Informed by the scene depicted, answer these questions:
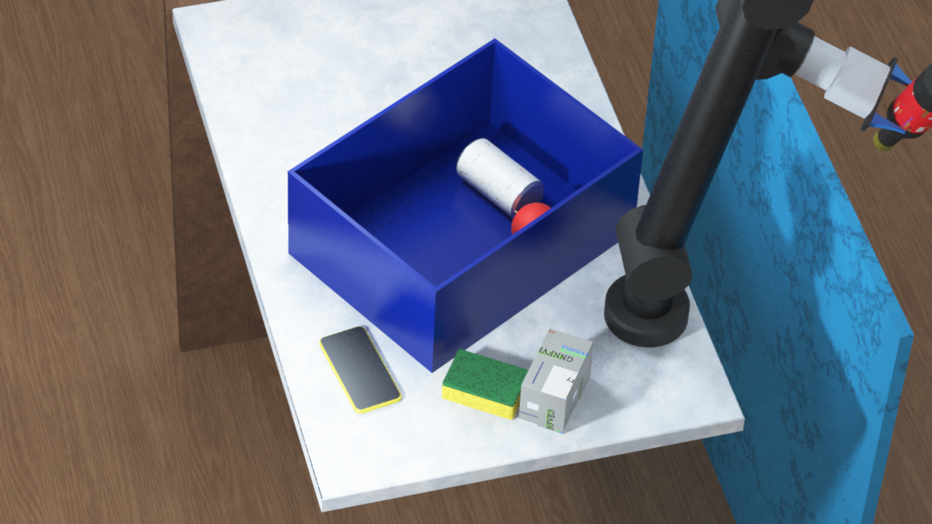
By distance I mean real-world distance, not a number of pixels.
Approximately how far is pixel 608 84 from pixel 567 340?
1.655 metres

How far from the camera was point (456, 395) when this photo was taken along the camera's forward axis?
4361 mm

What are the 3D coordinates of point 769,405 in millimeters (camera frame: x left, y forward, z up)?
(-473, 4971, -224)

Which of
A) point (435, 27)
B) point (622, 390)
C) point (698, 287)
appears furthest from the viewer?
point (698, 287)

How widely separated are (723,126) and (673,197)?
144 mm

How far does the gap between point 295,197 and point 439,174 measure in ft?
0.967

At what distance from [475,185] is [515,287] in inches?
9.09

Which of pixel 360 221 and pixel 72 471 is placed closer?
pixel 360 221

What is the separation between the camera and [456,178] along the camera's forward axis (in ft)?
15.271

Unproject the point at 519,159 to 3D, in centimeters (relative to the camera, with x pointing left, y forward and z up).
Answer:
(-7.9, 468.6, 15.1)

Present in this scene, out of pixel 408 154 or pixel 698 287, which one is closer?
pixel 408 154

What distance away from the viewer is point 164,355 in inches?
215.33

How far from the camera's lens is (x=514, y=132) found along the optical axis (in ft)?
15.401

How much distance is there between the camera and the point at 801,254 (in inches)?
184.23

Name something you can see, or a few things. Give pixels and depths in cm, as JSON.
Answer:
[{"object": "sponge", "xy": [484, 384], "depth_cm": 435.4}, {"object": "phone", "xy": [360, 370], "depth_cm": 439.8}]

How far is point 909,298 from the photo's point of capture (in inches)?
221.22

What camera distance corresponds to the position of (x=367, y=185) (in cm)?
458.5

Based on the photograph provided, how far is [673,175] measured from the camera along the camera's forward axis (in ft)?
13.939
